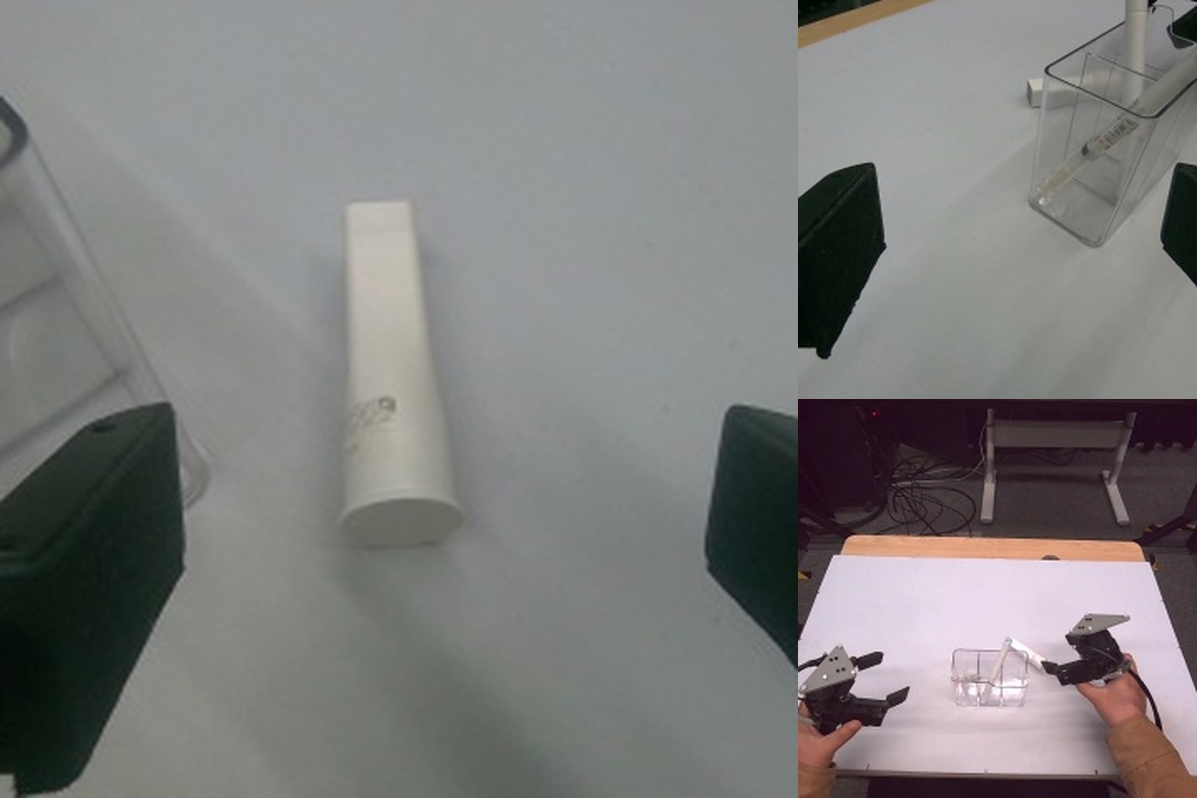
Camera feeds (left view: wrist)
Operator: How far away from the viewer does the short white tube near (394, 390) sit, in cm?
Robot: 15.8
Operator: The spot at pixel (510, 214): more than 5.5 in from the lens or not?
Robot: yes
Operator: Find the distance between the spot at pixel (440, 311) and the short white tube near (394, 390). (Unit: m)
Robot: 0.048
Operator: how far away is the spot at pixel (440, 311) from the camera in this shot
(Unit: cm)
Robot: 19.9
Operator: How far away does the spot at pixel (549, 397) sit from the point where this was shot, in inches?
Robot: 7.3
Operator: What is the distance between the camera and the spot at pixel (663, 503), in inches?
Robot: 6.8
